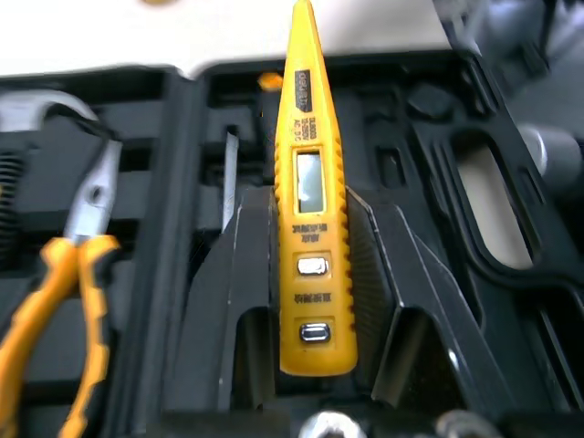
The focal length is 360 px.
Of the two, the yellow tester pen at (x=310, y=210) and pixel (x=88, y=93), which one is farther back?
pixel (x=88, y=93)

Where along the depth axis is pixel (x=159, y=281), counting from the camera? [cm] Round it.
16

Pixel (x=236, y=243) nearer to the lens than pixel (x=151, y=208)?
Yes.

